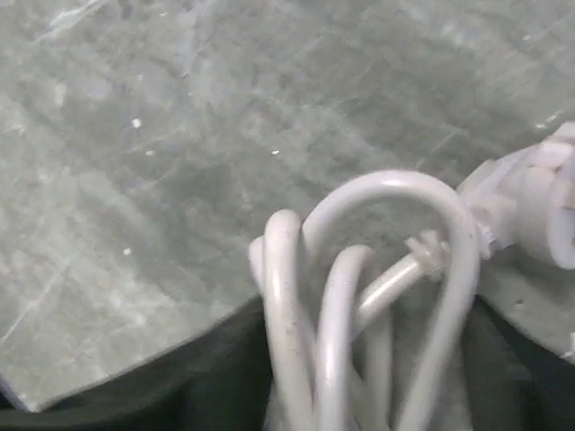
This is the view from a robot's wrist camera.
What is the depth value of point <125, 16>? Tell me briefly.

About 197 millimetres.

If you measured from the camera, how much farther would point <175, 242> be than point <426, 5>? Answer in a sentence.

Point <175, 242> sits 43 millimetres further back.

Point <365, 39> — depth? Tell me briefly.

Maybe 160 millimetres.

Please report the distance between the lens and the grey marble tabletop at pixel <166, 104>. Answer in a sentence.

Its depth is about 192 millimetres.

